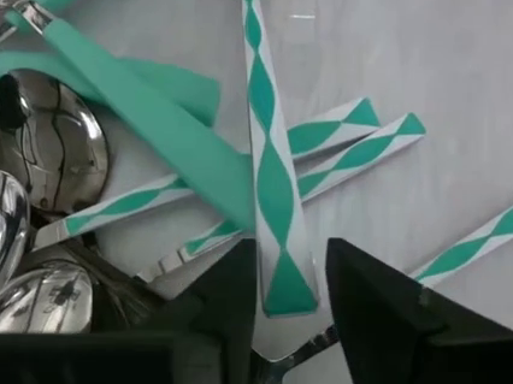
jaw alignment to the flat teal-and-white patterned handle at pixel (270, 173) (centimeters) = left by 0.5, up by 2.0
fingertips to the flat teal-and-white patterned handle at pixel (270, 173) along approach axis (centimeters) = 1.0
